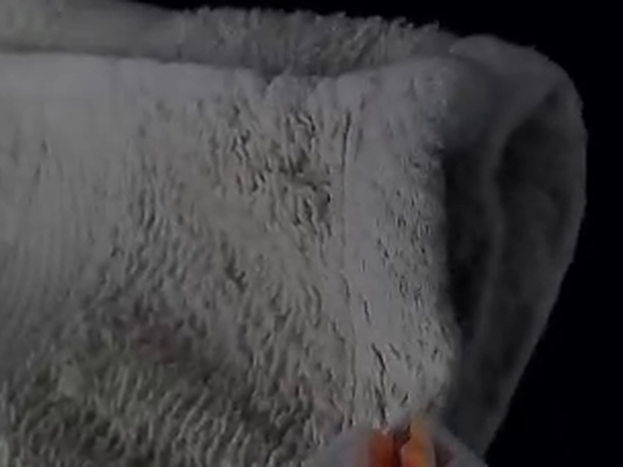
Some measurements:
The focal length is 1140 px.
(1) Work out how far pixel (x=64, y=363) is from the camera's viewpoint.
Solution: 155 millimetres
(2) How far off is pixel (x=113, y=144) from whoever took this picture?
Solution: 159 millimetres
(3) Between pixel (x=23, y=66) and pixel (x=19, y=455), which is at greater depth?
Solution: pixel (x=23, y=66)
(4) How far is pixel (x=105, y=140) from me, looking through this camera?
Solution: 160 millimetres
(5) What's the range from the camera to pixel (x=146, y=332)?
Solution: 151 millimetres
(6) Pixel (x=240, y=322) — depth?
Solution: 143 millimetres
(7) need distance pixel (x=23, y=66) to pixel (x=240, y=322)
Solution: 61 millimetres
